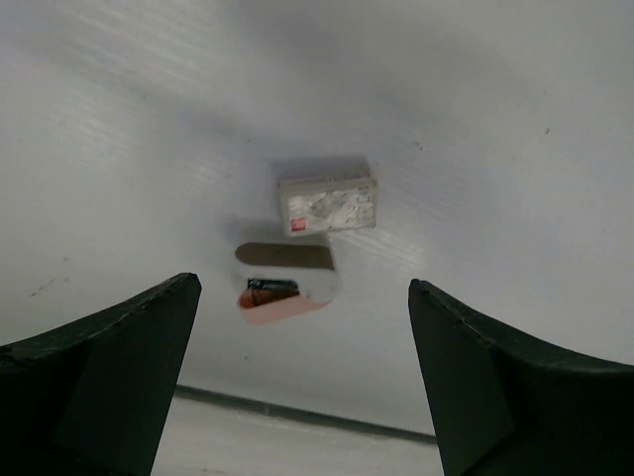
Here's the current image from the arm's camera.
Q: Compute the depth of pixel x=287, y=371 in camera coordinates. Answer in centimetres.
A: ~30.7cm.
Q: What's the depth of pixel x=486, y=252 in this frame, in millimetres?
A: ~267mm.
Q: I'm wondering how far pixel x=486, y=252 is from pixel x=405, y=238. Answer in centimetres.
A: ~6.2cm.
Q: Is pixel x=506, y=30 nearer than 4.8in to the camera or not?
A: No.
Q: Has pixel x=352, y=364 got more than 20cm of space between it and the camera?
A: Yes.
